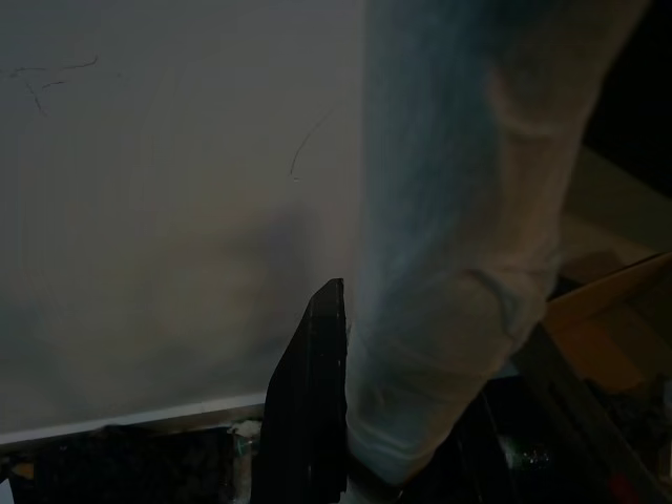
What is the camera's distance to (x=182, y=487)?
66.1cm

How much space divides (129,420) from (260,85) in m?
0.593

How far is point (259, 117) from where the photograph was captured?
30.7 centimetres

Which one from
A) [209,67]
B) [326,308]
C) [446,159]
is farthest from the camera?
[209,67]

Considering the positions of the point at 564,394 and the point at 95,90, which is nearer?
the point at 95,90

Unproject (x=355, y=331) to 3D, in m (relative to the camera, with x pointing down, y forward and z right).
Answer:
(0.012, 0.063, 0.002)

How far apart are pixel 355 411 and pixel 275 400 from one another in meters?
0.017

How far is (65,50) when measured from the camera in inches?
9.91

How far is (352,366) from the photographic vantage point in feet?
0.207

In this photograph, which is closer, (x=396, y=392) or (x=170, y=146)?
(x=396, y=392)

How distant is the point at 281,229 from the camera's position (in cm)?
40.2

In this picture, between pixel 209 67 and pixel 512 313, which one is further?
pixel 209 67

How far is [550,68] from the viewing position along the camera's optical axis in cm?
4.4

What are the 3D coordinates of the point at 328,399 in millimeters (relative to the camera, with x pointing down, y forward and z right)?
(24, 69, -2)

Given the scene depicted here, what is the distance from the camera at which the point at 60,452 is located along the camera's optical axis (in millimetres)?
639

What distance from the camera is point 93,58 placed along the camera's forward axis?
0.258m

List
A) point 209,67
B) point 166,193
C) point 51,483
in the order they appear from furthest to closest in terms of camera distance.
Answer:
point 51,483
point 166,193
point 209,67

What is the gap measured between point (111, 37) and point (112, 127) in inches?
2.55

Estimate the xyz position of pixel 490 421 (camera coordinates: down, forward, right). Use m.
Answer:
(0.027, 0.069, 0.024)

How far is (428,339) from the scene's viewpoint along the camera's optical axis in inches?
2.36

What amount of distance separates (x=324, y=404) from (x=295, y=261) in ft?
1.231

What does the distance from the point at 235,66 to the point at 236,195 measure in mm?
113
